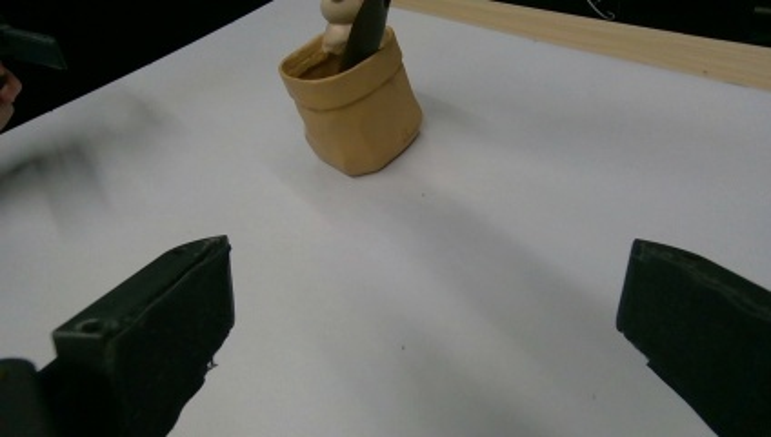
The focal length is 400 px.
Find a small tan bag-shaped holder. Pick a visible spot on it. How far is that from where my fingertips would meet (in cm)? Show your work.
Where the fingertips would meet: pixel (416, 249), depth ≈ 11.2 cm
Small tan bag-shaped holder: pixel (357, 104), depth ≈ 23.8 cm
Forward = object depth − fingertip depth = 23.8 − 11.2 = 12.6 cm
Right of the fingertips ≈ -2.5 cm
Down from the fingertips ≈ -7.8 cm
Straight-line distance = √(forward² + right² + down²) = √(12.6² + (-2.5)² + (-7.8)²) = 15.0 cm
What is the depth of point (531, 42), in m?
0.351
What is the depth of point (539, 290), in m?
0.197
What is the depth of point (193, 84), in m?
0.442
